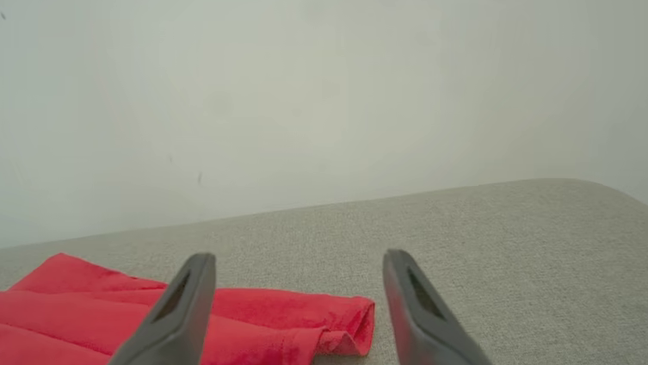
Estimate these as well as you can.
ok so the point at (344, 356) and the point at (186, 287), which one is further away from the camera in this shot
The point at (344, 356) is further.
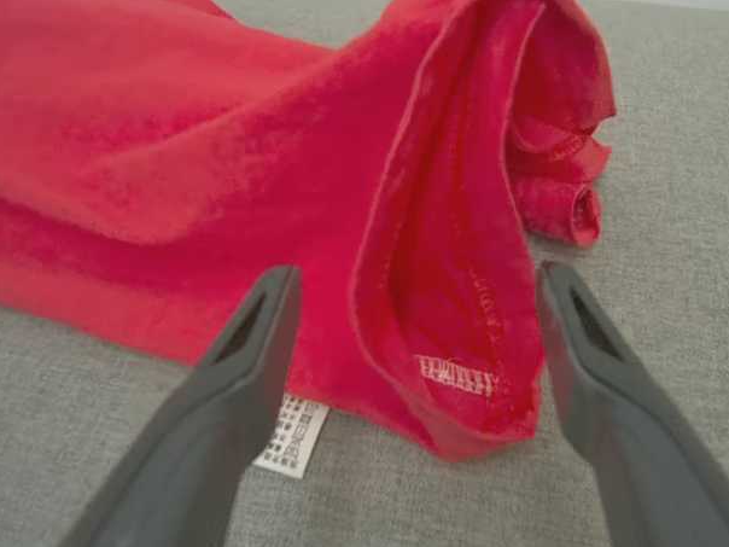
ok so the point at (83, 364) and the point at (380, 383), which one is further away from the camera in this shot
The point at (83, 364) is further.
